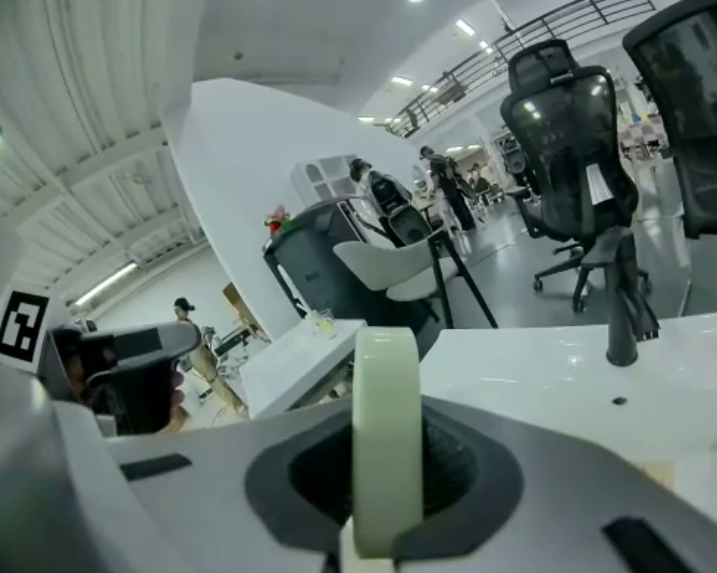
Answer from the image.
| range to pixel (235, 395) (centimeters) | 264 |
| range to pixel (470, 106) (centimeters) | 399 |
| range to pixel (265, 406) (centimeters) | 60 |
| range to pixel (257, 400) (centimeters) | 67 |
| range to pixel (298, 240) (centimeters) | 125 |
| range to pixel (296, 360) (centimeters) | 83 |
